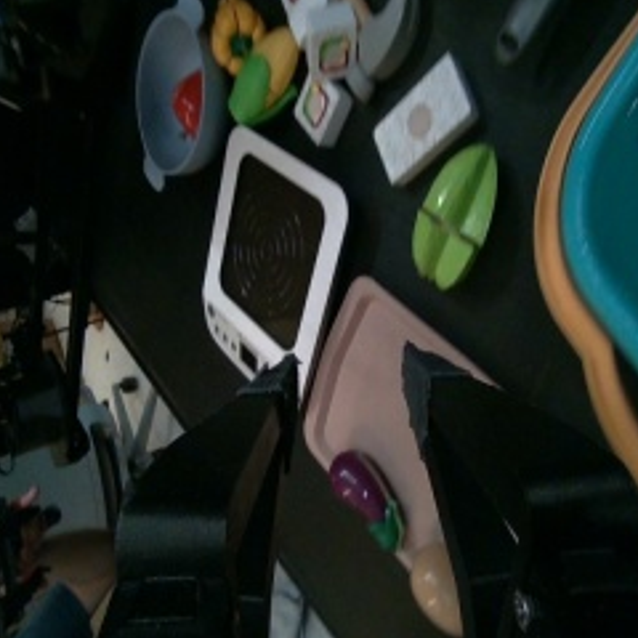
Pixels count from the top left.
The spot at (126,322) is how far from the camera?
0.685 metres
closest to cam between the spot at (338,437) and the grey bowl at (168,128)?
the spot at (338,437)
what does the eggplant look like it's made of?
Shiny plastic
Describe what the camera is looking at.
A dark tabletop holds toy kitchen items, including a white-framed toy stove, a pink tray, a bowl and various pieces of play food. Two black gripper fingers reach in from the bottom, and part of a teal and orange container shows on the right. A cluttered room is partly visible at the left.
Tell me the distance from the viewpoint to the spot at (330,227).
0.368 metres
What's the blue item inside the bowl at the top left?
The item in that bowl is red, not blue.
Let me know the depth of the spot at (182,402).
0.594 metres
